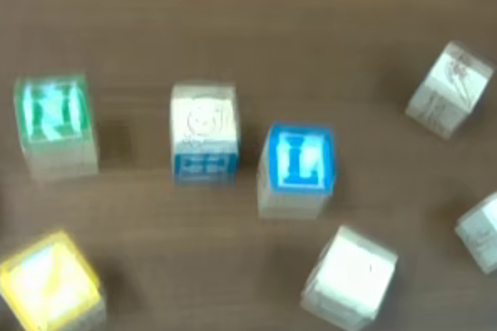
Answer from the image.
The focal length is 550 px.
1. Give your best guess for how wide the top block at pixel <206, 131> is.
approx. 31 mm
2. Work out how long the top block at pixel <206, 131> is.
approx. 47 mm
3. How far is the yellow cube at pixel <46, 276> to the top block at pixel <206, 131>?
approx. 95 mm
